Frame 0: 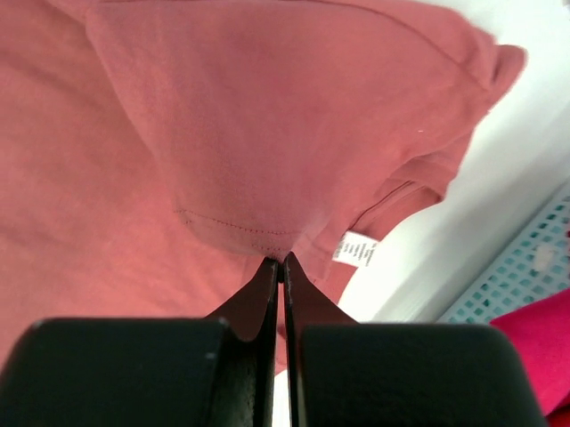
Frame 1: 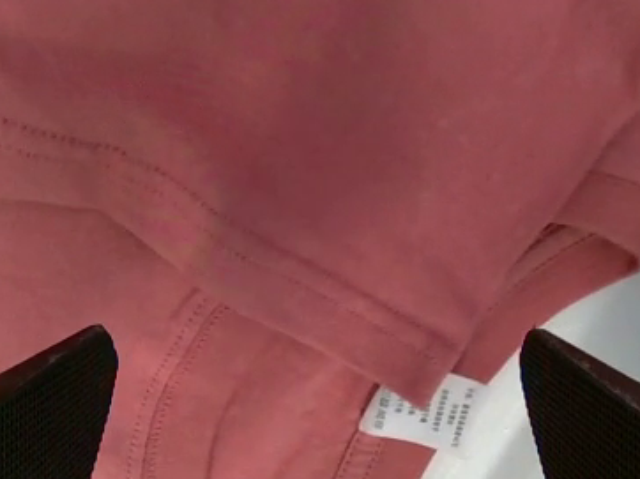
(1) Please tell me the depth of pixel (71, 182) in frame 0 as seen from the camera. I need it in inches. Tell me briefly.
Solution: 8.1 inches, roughly.
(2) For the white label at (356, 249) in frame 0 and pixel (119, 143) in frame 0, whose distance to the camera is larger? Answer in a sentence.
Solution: The white label at (356, 249) in frame 0 is further away.
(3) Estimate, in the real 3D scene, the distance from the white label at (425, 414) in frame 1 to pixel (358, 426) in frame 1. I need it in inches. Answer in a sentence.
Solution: That's roughly 0.9 inches.
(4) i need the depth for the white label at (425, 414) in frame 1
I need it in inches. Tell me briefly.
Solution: Roughly 8.5 inches.
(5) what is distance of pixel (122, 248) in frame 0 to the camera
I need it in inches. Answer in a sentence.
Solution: That's 9.0 inches.
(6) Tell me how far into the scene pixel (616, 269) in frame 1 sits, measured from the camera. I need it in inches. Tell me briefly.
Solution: About 8.6 inches from the camera.
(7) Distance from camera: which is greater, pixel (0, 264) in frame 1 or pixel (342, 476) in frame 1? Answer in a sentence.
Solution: That's pixel (342, 476) in frame 1.
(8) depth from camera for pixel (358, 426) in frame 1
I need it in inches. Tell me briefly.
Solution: Estimated at 8.7 inches.
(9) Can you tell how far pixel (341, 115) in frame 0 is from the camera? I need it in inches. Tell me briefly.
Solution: About 8.3 inches.
